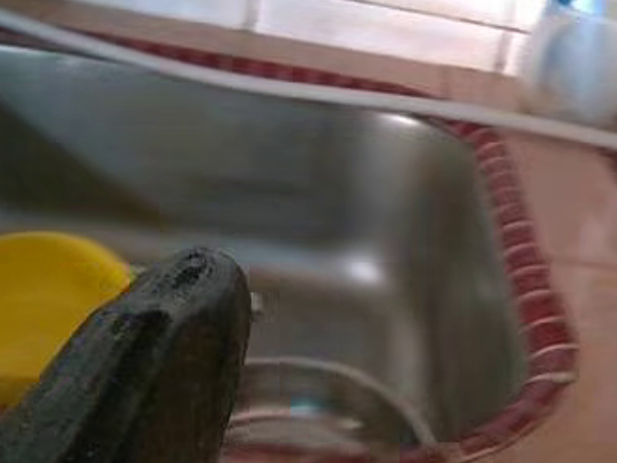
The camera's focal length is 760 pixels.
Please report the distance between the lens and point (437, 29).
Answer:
55.4 centimeters
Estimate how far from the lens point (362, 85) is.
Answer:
50.3 centimeters
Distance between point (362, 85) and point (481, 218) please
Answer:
14.8 centimeters
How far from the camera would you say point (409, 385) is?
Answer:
45.9 centimeters
